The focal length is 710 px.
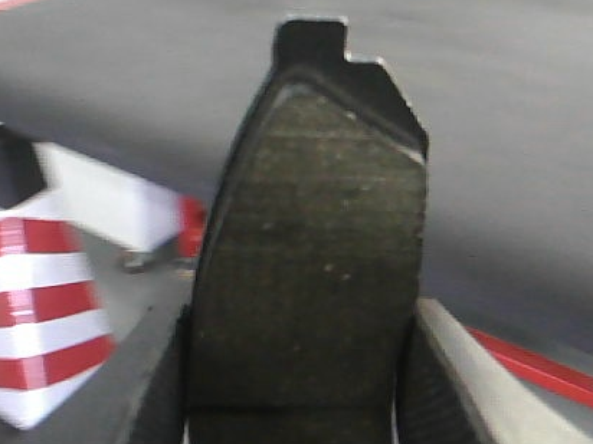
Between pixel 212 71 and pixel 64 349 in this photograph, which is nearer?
pixel 212 71

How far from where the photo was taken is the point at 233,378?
11.9 cm

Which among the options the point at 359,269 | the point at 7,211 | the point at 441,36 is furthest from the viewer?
the point at 7,211

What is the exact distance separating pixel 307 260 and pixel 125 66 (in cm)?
83.2

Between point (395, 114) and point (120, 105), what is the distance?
0.73 meters

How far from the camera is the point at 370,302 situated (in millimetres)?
117

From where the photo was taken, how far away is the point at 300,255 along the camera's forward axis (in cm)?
11.5

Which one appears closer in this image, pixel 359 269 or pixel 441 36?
pixel 359 269

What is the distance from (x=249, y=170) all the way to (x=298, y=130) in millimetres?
10

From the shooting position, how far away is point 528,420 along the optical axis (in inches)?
3.32

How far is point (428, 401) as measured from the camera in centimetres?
10.2

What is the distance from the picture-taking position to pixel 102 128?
0.79 meters

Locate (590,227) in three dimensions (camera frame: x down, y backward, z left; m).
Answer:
(0.004, -0.604, -0.248)

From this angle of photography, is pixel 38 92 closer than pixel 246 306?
No

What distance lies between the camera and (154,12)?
1.07 metres

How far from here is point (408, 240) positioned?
0.12 metres

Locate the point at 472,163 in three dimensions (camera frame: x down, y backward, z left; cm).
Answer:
(-5.8, -69.2, -17.2)

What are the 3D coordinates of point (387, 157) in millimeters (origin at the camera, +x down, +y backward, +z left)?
(-10, -114, -15)

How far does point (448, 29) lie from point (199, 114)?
0.43m

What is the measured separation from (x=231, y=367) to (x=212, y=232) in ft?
0.07

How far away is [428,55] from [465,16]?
7.05 inches

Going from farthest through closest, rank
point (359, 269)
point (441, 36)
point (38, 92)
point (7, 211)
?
point (7, 211) → point (441, 36) → point (38, 92) → point (359, 269)

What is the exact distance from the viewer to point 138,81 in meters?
0.86
